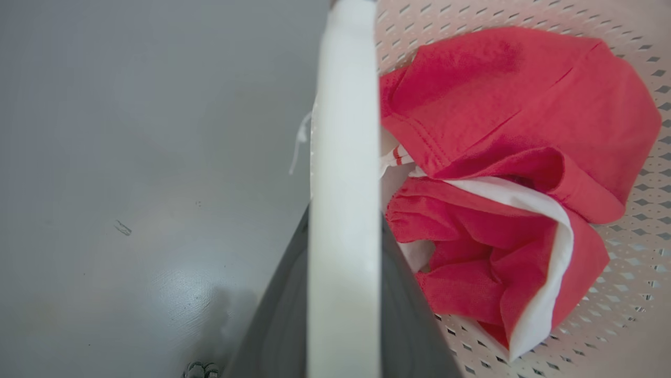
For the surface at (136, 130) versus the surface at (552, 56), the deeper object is the surface at (136, 130).
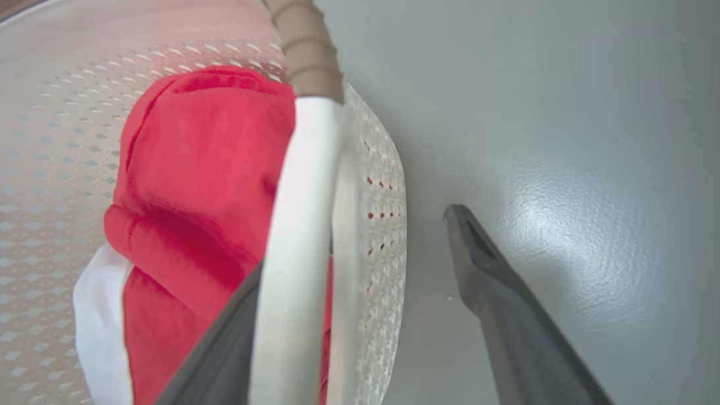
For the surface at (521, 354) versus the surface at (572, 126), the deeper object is the surface at (572, 126).
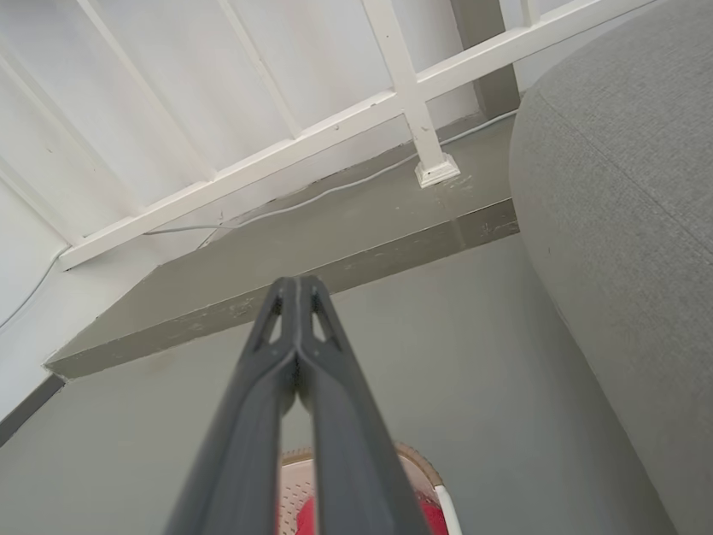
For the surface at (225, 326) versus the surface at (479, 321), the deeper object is the surface at (225, 326).
